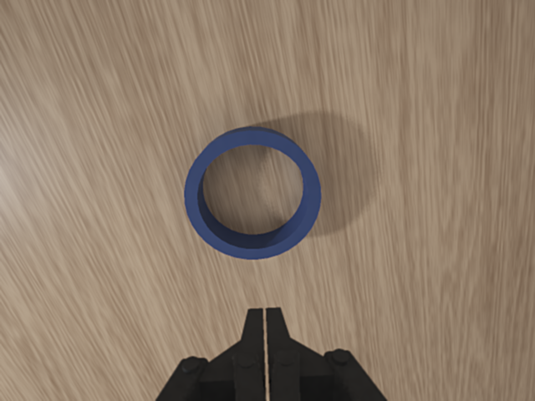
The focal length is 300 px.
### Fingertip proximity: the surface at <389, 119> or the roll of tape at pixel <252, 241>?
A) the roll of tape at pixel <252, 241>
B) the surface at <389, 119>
A)

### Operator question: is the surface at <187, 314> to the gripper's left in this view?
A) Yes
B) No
A)

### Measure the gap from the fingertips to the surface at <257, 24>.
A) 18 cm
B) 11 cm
A)

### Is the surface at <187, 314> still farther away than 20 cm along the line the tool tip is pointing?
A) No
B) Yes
A)

